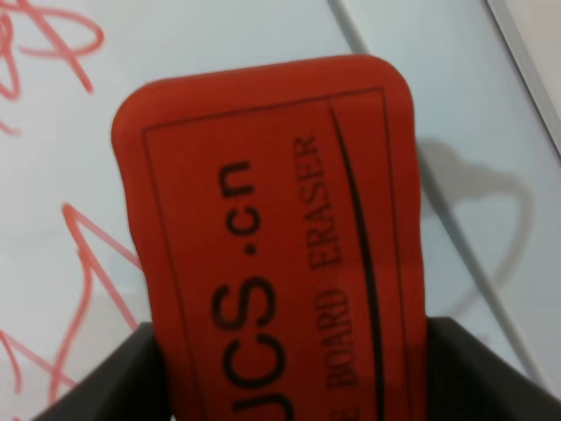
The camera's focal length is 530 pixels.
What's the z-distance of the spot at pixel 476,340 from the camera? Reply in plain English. Depth: 4.4 inches.
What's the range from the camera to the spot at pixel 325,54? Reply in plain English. 6.9 inches, roughly.
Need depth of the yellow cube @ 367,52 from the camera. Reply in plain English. I can't find the yellow cube in this picture.
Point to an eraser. 273,237
